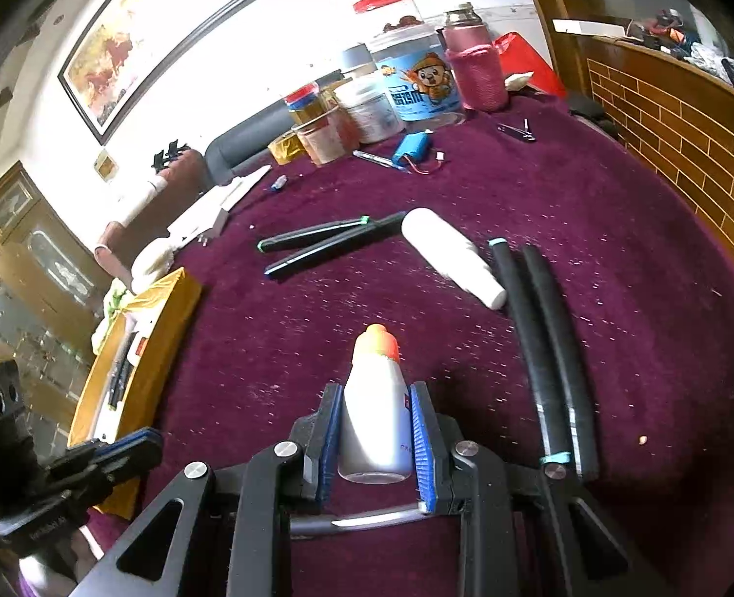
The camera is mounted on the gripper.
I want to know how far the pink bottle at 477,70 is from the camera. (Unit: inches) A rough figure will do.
12 inches
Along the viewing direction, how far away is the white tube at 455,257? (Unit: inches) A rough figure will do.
7 inches
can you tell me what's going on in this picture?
a black gripper with blue pads is around a white bottle with an orange tip, with dark pens, another white bottle and some jars further back.
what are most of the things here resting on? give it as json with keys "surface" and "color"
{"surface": "cloth-covered table", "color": "dark purple"}
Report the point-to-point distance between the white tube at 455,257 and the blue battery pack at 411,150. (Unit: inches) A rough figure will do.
8 inches
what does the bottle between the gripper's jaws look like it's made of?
it looks like it's made of plastic.
